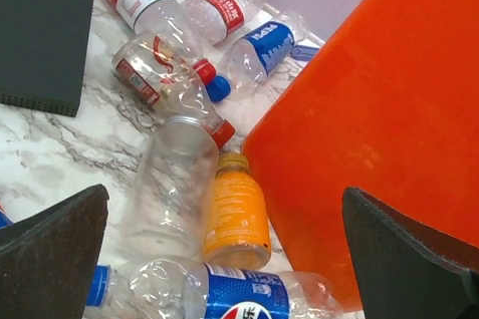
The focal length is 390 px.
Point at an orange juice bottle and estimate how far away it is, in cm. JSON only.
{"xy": [237, 234], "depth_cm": 34.8}
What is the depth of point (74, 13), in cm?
42.6
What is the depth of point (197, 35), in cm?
48.8
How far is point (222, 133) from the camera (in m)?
0.436
